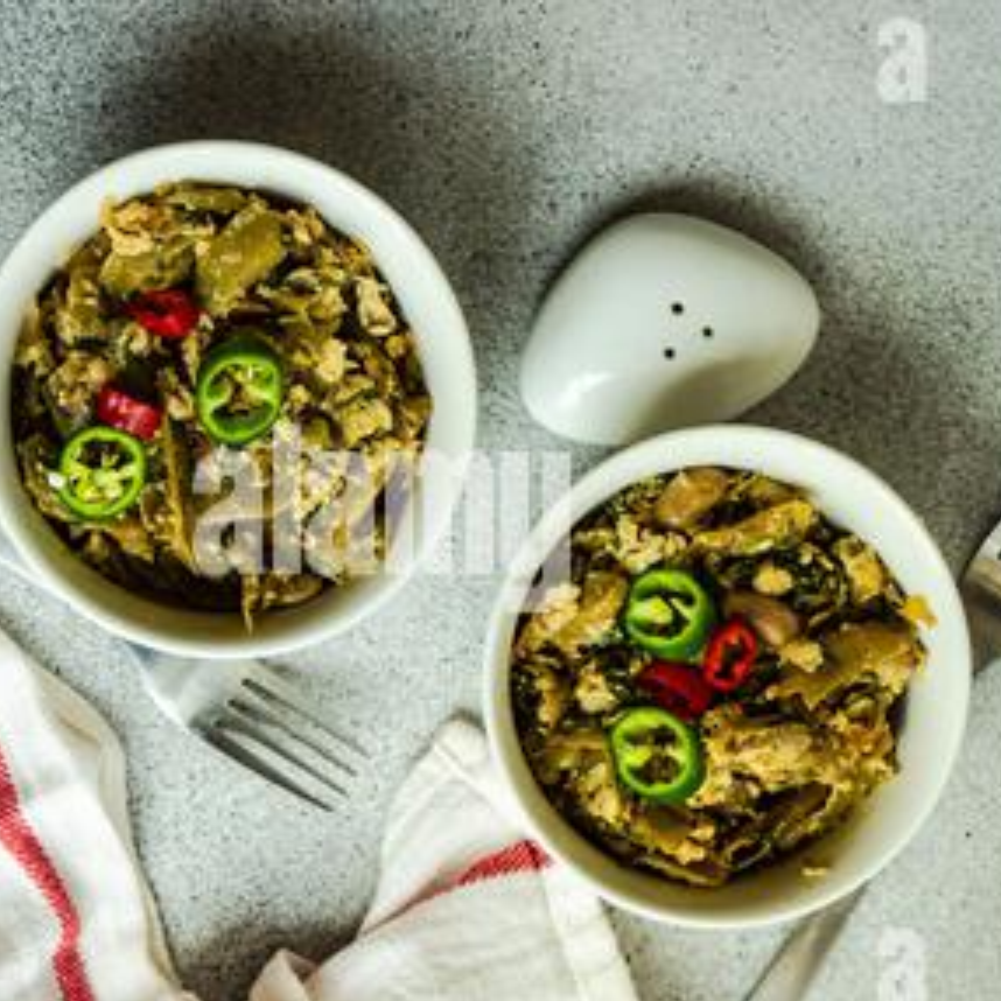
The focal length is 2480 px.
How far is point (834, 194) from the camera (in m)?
0.664
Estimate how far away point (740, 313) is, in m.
0.632
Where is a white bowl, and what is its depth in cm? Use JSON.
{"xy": [414, 309], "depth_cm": 60.7}
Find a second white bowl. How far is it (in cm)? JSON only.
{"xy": [918, 715], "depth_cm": 61.1}
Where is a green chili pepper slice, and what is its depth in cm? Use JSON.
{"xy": [239, 390], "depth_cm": 58.9}
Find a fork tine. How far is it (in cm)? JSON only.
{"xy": [260, 768], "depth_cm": 65.7}
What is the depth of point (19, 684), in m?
0.657
